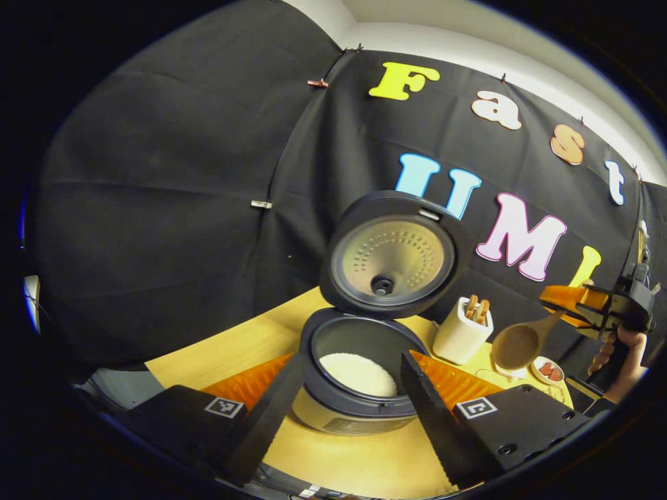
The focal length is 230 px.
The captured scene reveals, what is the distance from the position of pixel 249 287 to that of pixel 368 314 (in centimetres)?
81.1

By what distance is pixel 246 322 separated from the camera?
504 millimetres

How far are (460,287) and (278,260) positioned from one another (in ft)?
2.666

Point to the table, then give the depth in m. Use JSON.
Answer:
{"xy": [242, 344], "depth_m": 0.425}

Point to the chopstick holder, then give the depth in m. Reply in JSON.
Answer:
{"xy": [462, 331], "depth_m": 0.491}

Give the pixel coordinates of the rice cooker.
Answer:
[353,389]

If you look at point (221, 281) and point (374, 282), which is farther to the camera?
point (221, 281)

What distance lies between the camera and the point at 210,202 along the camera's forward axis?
710 mm

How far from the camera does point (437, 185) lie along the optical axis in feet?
2.514

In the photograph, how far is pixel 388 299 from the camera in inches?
15.89

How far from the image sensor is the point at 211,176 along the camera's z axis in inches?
26.26

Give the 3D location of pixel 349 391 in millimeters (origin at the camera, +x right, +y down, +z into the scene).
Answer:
(16, 198, 222)

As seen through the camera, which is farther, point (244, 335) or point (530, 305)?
point (530, 305)

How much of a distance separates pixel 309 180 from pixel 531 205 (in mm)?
962

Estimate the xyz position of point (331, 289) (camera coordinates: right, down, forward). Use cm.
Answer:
(-0.5, 8.1, 38.9)

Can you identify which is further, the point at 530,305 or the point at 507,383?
the point at 530,305

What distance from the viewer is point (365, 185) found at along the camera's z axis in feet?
2.900

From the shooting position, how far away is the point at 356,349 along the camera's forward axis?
41.3 centimetres

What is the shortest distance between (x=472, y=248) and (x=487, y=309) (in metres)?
0.358

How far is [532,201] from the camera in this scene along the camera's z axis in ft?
1.914
